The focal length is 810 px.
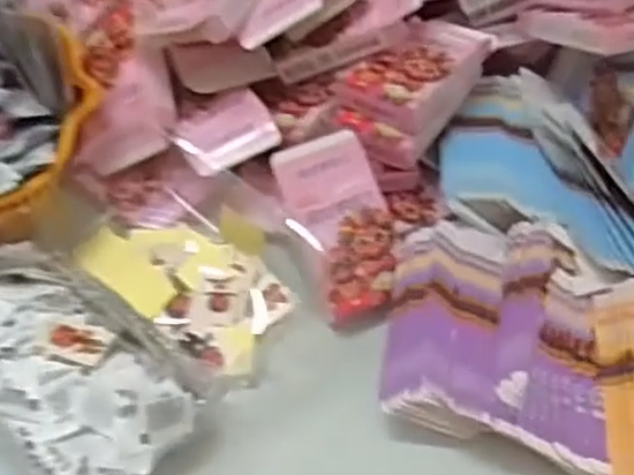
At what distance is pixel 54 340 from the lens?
48.1 centimetres

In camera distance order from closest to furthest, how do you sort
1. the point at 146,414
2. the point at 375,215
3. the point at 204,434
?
the point at 146,414
the point at 204,434
the point at 375,215

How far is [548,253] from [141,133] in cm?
29.7

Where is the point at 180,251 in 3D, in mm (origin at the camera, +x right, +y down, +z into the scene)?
(-92, 9, 553)

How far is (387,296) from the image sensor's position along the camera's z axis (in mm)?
548

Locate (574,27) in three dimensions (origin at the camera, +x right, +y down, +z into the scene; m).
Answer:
(0.192, -0.157, 0.596)

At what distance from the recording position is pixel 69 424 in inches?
17.87

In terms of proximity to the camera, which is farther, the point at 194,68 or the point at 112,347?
the point at 194,68

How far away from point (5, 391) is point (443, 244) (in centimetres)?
28.3

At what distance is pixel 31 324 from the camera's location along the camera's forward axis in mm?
487

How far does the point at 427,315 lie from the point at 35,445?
24.0 centimetres

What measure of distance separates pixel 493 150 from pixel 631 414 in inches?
8.41

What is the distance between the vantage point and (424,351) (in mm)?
496

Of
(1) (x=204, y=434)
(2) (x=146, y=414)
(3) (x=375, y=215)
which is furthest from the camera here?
(3) (x=375, y=215)

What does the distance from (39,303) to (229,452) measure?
149mm

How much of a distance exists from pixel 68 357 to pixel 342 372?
0.175m

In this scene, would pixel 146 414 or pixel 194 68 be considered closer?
pixel 146 414

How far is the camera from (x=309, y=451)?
0.535m

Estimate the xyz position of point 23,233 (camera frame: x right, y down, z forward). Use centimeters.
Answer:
(-18.9, -0.3, 52.9)

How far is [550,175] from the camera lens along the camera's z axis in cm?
58.7

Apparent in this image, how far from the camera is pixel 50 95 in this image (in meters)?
0.556

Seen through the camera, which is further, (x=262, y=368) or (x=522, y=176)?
(x=522, y=176)

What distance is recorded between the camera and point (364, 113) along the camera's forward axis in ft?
1.919
